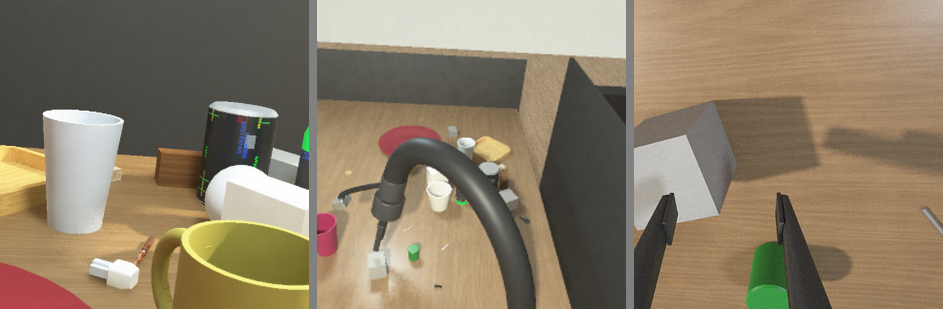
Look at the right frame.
Query: Determine whether the driver bit is positioned to the right of the gripper in the frame. Answer yes or no.
Result: yes
Query: how much further does the gripper need to advance to be level with the block
Roughly is fine.
Result: approx. 2 cm
Query: Tell me the distance from the viewpoint to the cylinder. Roughly is fine.
Result: approx. 20 cm
Query: What's the depth of the driver bit in this frame? Roughly is fine.
Result: approx. 20 cm
